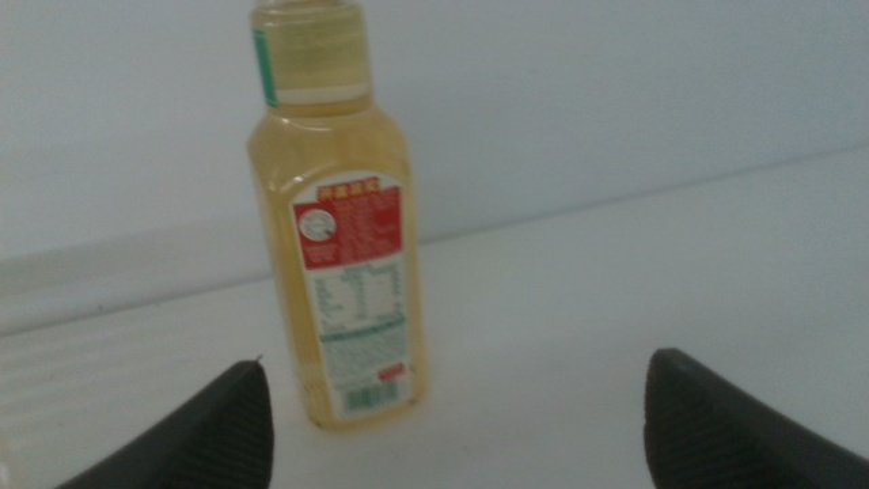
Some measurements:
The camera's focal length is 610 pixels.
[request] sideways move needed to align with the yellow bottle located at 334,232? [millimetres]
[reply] For the yellow bottle located at 334,232: 41 millimetres to the left.
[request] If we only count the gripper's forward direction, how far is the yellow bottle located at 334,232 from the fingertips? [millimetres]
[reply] 115 millimetres more.
